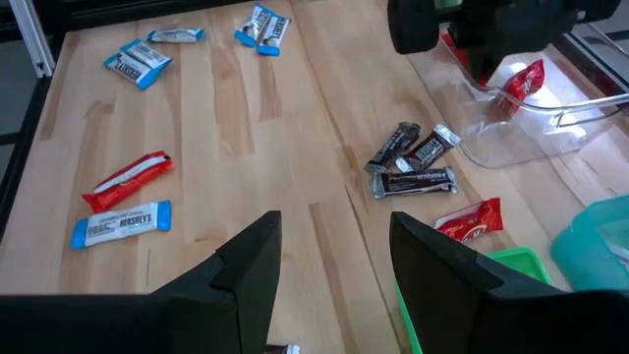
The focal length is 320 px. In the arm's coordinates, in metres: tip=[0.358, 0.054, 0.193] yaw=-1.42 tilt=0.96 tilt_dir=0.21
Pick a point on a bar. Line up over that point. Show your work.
Bar: at (520, 80)
Spot straight below the gripper: (346, 327)
Error right in the picture ~ 0.226 m
Error up in the picture ~ 0.266 m
Picture right, in the arm's axes = (cos(yaw), sin(yaw)) = (cos(-1.42), sin(-1.42)) = (0.150, -0.989)
Picture up, in the arm's axes = (-sin(yaw), cos(yaw)) = (0.989, 0.150)
Move = error right * picture right + error up * picture up = 0.226 * (0.150, -0.989) + 0.266 * (0.989, 0.150) = (0.297, -0.184) m
Goal = tip + move = (0.358, 0.054) + (0.297, -0.184) = (0.655, -0.130) m
Distance to move = sqrt(0.297**2 + (-0.184)**2) = 0.349 m
Lined up already (within 0.02 m)? 0.349 >= 0.02, so no
